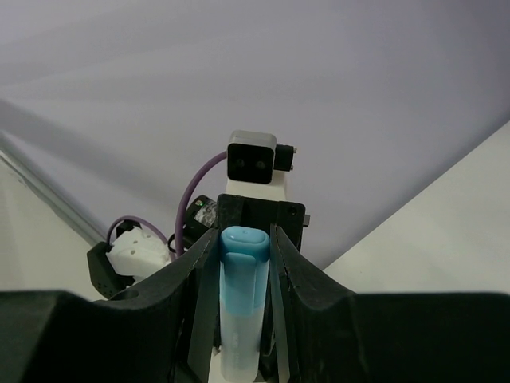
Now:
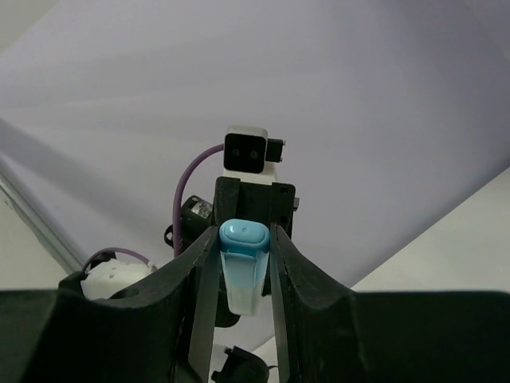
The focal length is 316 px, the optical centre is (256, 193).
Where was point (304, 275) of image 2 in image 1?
on the gripper
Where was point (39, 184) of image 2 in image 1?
[47, 160]
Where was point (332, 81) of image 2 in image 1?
[336, 21]
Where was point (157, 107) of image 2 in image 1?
[151, 69]
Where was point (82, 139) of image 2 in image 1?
[80, 110]
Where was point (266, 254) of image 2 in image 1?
moved
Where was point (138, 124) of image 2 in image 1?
[134, 90]
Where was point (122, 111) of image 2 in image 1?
[116, 77]
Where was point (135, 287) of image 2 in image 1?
on the gripper
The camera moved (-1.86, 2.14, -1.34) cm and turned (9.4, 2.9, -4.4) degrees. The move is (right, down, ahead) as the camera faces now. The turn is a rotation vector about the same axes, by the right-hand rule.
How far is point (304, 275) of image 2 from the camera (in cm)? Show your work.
In image 1: it moves with the camera, so can't triangulate
Estimated depth ~ 8.8 cm
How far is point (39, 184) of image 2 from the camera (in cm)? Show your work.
In image 1: (47, 160)
Lens distortion: small
With the camera's turn undone = (47, 160) rotated by (-9.4, -2.9, 4.4) degrees = (26, 195)
Parallax in x = 26 - 39 = -13 px
Pixels from centre = 26 - 256 = -230 px
Depth = (focal length * move right - pixels from centre * move ahead) / parallax = (316 * (-1.86) - (-230) * (-1.34)) / (-13) = (-587.76 - 308.2) / (-13) = -895.96 / (-13) = 68.9 cm
